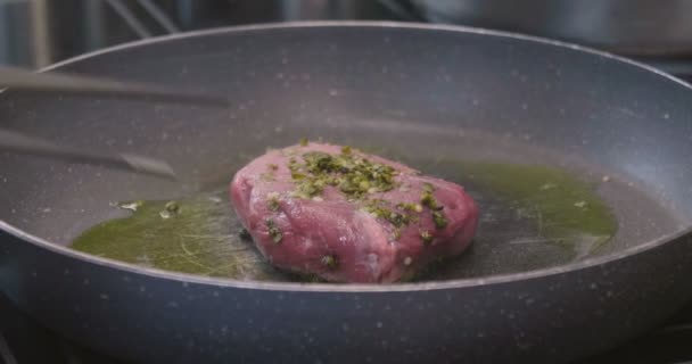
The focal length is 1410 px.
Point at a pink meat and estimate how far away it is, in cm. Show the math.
Pixel: (346, 222)
Edge pixels: (235, 206), (471, 238)
Apparent size = sqrt((471 - 235)^2 + (238 - 206)^2) = 238 px
Real size: about 9.5 cm
Distance = focal length * real size / apparent size = 1410 * 9.5 / 238 = 56.3 cm
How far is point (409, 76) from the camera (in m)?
0.707
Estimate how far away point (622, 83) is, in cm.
65.9
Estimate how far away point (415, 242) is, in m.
0.551
